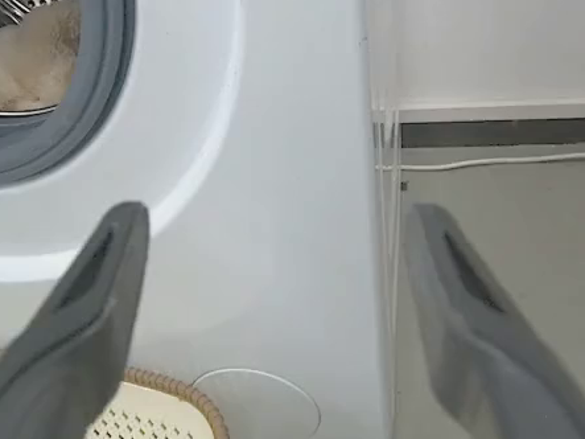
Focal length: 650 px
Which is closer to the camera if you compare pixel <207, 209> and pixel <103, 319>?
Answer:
Pixel <103, 319>.
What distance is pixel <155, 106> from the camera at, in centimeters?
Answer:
40.2 cm.
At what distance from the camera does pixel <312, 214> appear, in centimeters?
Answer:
41.2 cm.
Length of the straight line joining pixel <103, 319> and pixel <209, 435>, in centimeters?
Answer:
44.1 cm.
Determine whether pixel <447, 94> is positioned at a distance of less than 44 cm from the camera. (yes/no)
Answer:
No.
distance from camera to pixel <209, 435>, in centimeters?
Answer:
49.7 cm.
